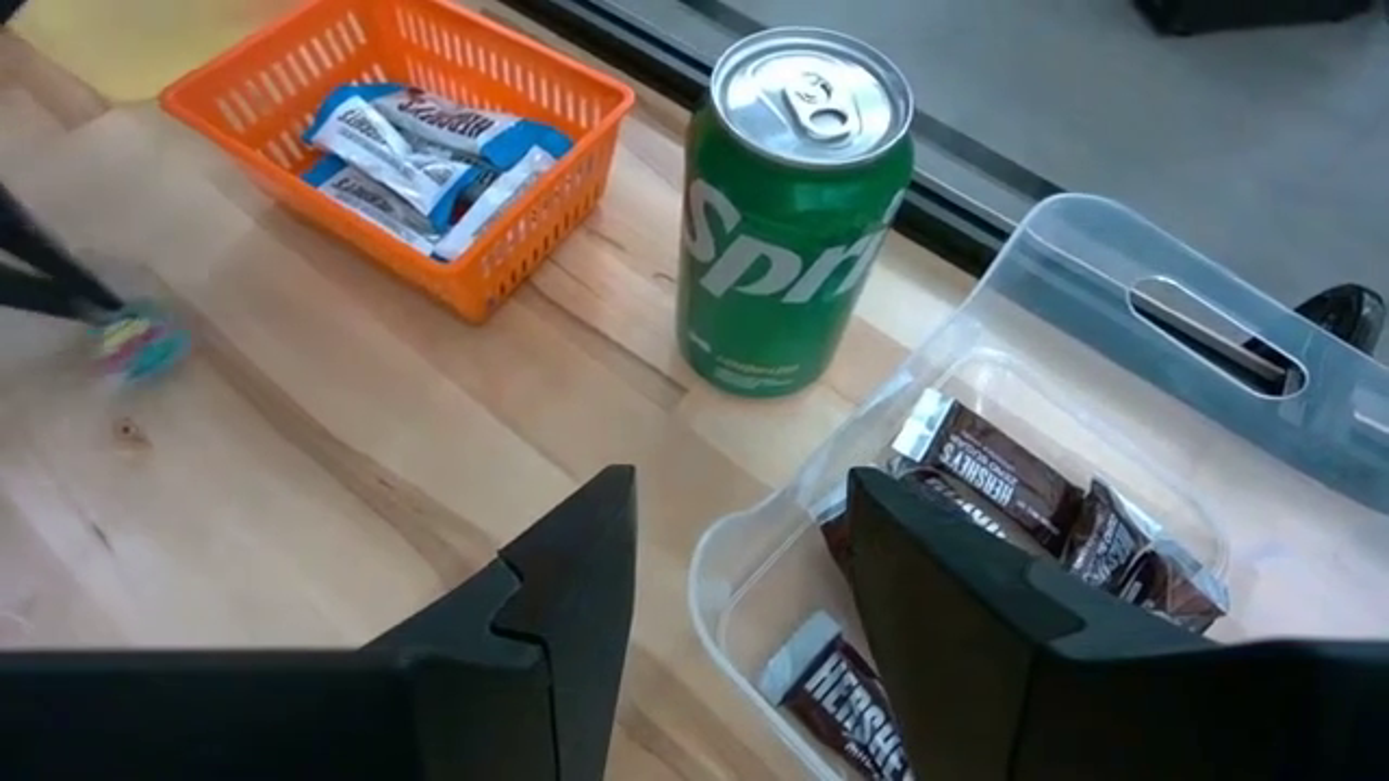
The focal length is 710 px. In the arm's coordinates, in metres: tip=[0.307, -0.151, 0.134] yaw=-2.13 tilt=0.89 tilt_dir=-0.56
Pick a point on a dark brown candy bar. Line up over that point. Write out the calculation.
Dark brown candy bar: at (947, 441)
Where the gripper would land: (723, 665)
Gap right in the image ~ 0.082 m
Gap up in the image ~ 0.075 m
Image right, in the arm's axes = (cos(yaw), sin(yaw)) = (cos(-2.13), sin(-2.13)) = (-0.531, -0.848)
Image up, in the arm's axes = (-sin(yaw), cos(yaw)) = (0.848, -0.531)
Move = gap right * image right + gap up * image up = 0.082 * (-0.531, -0.848) + 0.075 * (0.848, -0.531) = (0.020, -0.109) m
New position = tip + move = (0.307, -0.151) + (0.020, -0.109) = (0.327, -0.260) m
Length of the move = sqrt(0.020**2 + (-0.109)**2) = 0.111 m
Lined up before the move (within 0.02 m)? 0.111 >= 0.02, so no
